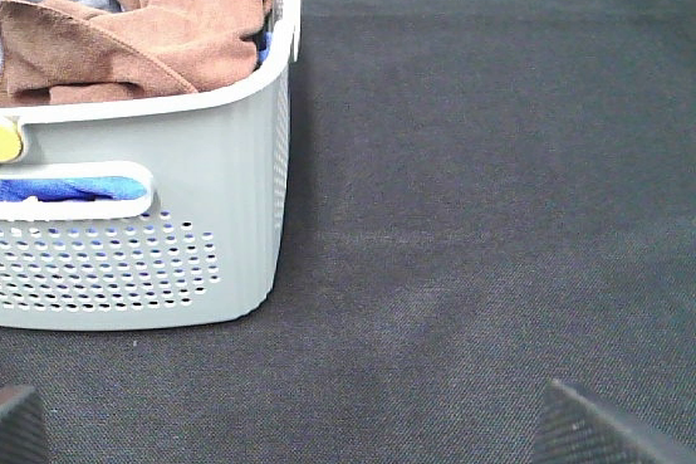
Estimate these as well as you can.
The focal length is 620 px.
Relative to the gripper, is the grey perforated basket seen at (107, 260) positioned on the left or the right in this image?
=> Left
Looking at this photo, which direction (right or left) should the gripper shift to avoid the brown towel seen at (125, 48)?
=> Right
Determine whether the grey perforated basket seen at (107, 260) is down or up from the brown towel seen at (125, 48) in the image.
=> Down
